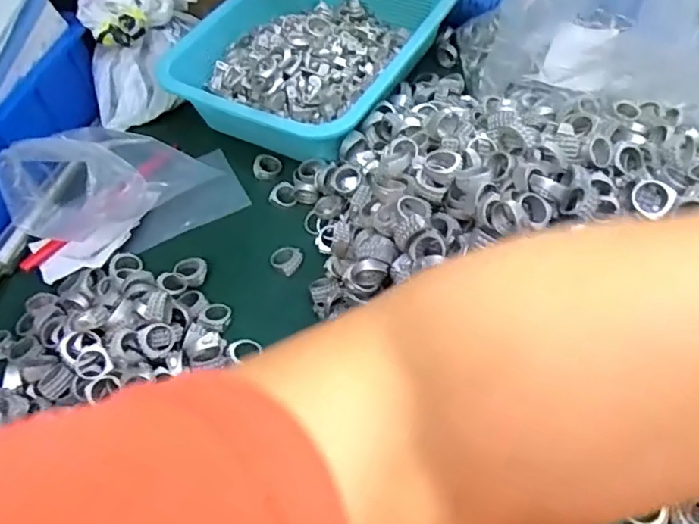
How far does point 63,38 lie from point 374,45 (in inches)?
10.75

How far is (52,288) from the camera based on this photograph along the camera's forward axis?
469 mm

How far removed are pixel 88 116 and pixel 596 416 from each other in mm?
541

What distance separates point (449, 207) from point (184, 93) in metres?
0.245

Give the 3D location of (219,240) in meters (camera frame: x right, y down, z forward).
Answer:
(-0.105, -0.018, 0.482)

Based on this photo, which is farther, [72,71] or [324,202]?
[72,71]

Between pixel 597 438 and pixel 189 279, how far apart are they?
0.355m

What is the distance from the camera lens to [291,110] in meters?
0.458

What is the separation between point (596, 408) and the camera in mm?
147

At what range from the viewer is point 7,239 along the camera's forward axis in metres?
0.487

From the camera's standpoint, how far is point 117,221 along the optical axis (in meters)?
0.467

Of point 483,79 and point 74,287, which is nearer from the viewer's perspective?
point 74,287

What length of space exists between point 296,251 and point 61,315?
0.175 meters

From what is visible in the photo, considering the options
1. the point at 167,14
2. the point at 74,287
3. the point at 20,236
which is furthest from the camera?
the point at 167,14

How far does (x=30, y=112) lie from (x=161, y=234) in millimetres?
150

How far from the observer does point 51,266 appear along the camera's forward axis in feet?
1.560

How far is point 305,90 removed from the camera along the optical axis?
46.2 centimetres

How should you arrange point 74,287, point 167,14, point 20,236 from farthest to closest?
1. point 167,14
2. point 20,236
3. point 74,287

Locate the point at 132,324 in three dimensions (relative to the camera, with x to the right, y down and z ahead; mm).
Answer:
(-150, 43, 414)

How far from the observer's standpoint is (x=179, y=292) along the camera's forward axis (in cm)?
44.5

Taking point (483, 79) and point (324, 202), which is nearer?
point (324, 202)

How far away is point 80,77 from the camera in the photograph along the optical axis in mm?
535

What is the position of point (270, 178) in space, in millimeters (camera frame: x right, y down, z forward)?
(-68, -74, 511)
